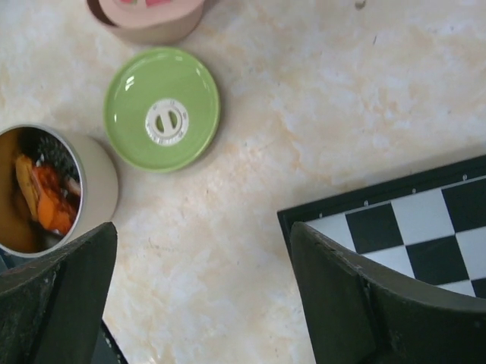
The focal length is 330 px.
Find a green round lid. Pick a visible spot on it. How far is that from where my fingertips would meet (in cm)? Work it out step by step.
Where the fingertips would meet: at (204, 229), depth ≈ 14.9 cm
Green round lid: at (162, 98), depth ≈ 30.7 cm
Ahead = object depth − fingertip depth = 30.7 − 14.9 = 15.8 cm
Right of the fingertips ≈ -4.4 cm
Down from the fingertips ≈ -10.0 cm
Total distance = √(ahead² + right² + down²) = √(15.8² + (-4.4)² + (-10.0)²) = 19.2 cm
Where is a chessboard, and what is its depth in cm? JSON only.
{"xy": [439, 223], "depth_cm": 24.5}
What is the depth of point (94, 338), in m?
0.119
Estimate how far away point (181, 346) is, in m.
0.320
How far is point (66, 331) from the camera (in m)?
0.095
